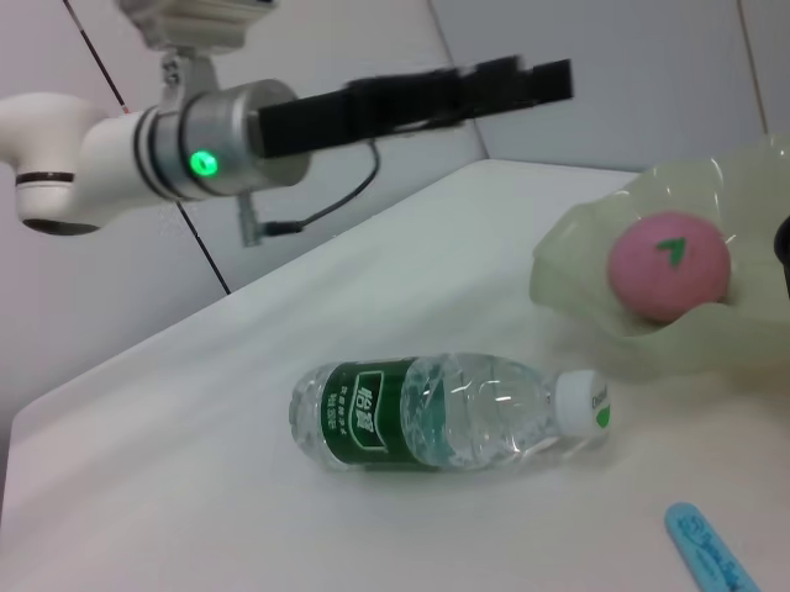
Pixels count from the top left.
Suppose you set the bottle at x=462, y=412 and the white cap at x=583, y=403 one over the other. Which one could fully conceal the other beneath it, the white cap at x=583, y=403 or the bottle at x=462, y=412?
the bottle

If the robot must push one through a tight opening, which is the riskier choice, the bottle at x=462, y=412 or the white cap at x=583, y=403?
the bottle

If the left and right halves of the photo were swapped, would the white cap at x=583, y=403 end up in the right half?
no

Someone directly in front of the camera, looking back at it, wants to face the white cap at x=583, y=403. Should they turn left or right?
left

